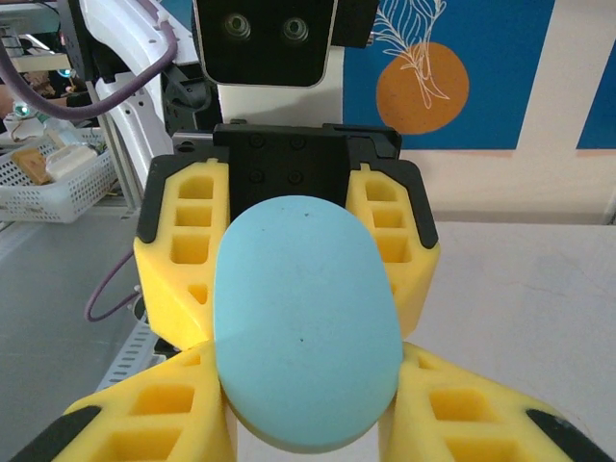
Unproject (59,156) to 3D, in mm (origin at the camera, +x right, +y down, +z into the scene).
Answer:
(-559, -169, 848)

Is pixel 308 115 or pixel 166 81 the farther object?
pixel 166 81

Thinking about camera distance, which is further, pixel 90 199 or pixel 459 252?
pixel 90 199

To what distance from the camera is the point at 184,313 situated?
0.096m

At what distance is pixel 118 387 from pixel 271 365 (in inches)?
1.13

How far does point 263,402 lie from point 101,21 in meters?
0.399

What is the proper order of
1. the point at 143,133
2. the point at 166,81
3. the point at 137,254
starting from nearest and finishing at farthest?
the point at 137,254 → the point at 166,81 → the point at 143,133

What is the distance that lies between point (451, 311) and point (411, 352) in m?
0.509

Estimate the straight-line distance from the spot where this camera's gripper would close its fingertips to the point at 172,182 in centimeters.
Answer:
7.2

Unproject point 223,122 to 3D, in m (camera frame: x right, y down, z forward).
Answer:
(-0.036, -0.048, 0.166)

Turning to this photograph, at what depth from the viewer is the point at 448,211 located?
80.2 centimetres

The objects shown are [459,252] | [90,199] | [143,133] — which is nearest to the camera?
[143,133]

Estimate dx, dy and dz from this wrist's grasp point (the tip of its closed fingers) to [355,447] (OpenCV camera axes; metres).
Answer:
(0.051, 0.193, 0.300)

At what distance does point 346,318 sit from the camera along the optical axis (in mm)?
78

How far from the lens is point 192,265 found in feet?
0.339

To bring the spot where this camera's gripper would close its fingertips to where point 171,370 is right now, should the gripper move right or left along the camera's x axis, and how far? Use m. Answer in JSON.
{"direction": "left", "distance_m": 0.028}

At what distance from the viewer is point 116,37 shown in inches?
13.17

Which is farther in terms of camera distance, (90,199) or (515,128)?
(90,199)

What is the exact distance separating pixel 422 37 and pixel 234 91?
58.5 cm

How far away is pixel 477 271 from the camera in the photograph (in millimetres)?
618

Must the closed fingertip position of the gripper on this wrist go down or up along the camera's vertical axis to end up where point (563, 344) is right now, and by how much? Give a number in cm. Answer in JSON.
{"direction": "down", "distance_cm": 11.4}

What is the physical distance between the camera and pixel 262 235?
0.091m

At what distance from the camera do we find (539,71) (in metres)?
0.636

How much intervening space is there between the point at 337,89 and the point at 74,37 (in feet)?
1.212

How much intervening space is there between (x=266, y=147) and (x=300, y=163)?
1.5cm

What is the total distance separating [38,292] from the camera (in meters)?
0.620

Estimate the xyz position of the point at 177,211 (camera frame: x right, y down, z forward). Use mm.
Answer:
(-39, -6, 115)
